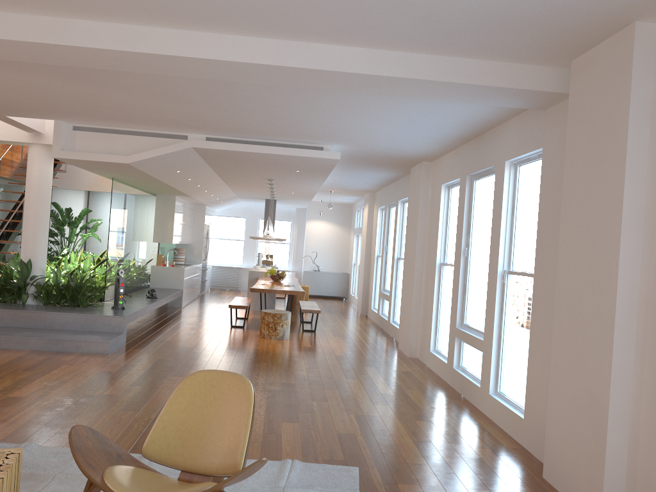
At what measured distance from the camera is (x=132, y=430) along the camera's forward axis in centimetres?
416

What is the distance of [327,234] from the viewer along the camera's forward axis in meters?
16.4

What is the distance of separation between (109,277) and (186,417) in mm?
6433

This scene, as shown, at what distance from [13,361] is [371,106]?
4555mm

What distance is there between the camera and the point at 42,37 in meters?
3.67

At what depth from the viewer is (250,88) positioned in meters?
4.70

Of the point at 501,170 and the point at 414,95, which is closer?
the point at 414,95

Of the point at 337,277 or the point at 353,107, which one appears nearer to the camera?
the point at 353,107

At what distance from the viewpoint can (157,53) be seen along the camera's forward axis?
373 centimetres

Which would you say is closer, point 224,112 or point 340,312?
point 224,112

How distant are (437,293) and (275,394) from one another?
2.75 meters

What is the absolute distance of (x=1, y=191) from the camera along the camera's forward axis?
33.4 feet

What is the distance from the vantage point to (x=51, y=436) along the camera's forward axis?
154 inches

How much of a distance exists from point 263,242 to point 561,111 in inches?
521

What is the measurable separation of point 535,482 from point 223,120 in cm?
447

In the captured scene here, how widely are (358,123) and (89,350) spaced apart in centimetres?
407

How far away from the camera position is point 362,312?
494 inches

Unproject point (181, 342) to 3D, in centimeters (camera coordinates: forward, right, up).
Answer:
(776, -200, -132)

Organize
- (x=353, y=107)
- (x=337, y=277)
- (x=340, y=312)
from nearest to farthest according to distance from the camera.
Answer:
1. (x=353, y=107)
2. (x=340, y=312)
3. (x=337, y=277)

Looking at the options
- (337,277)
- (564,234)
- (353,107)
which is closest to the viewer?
(564,234)

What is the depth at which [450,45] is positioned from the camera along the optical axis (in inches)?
145

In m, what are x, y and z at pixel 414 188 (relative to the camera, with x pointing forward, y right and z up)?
(8.18, 1.25, 0.83)

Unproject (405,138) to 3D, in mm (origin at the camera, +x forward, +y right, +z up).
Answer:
(6338, 868, 1197)
